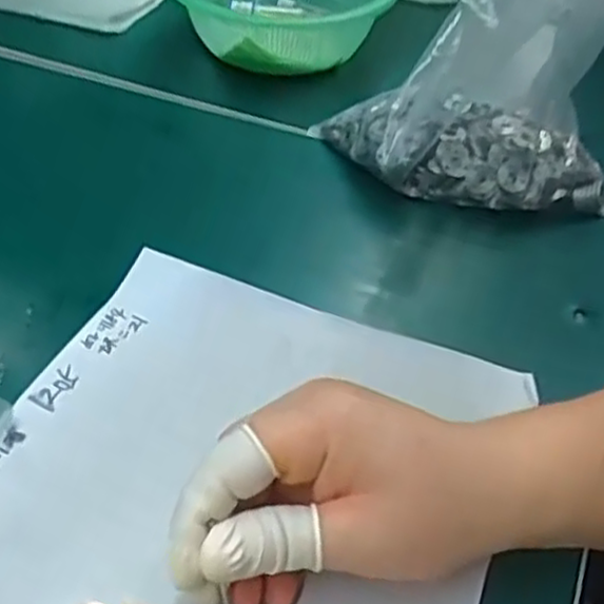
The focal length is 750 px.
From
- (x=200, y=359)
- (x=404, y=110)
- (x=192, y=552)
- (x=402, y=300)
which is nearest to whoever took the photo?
(x=192, y=552)

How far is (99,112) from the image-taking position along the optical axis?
0.51 m

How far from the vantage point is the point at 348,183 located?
473 millimetres

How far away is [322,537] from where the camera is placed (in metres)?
0.23

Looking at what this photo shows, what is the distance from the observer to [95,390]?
0.33 m

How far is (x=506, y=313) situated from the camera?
1.326ft

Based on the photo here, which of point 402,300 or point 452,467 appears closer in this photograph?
point 452,467

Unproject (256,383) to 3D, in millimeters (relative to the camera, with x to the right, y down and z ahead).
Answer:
(-21, 38, 343)

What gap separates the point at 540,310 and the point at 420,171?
0.11 metres

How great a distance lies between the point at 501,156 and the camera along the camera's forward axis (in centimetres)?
44.7

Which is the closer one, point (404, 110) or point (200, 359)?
point (200, 359)

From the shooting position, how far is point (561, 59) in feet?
1.52

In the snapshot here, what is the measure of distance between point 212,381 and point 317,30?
291 millimetres

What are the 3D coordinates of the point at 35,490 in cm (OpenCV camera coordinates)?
(-10.7, 7.6, 29.0)

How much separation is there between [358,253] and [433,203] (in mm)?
60

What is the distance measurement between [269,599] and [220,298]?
16.2 cm

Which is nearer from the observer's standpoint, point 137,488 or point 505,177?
point 137,488

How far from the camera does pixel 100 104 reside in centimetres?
51.8

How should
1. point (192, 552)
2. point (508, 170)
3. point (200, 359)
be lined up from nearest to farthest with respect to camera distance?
point (192, 552)
point (200, 359)
point (508, 170)

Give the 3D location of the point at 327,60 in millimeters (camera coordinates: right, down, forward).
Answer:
(17, -170, 559)

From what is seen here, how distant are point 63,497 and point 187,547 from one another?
8.8cm

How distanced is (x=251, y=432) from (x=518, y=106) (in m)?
0.34

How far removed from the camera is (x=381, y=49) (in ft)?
2.22
